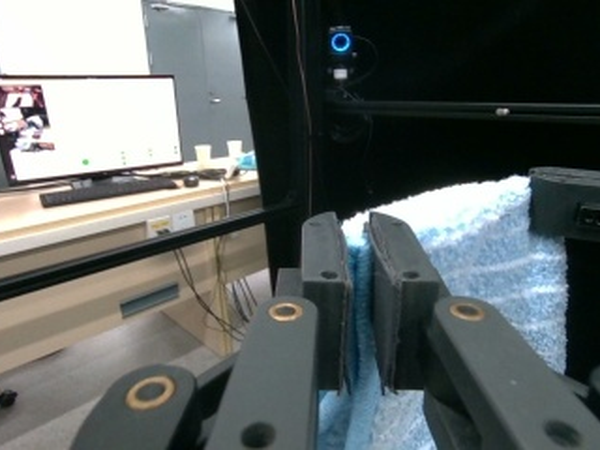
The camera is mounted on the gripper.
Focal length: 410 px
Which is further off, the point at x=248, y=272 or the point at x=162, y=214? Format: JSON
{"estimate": "point at x=248, y=272"}

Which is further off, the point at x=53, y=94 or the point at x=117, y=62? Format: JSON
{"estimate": "point at x=117, y=62"}

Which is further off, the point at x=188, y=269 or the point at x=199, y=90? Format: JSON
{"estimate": "point at x=199, y=90"}

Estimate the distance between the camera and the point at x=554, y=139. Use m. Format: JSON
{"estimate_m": 0.93}

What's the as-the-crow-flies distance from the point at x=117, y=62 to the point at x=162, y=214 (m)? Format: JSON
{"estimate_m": 2.74}

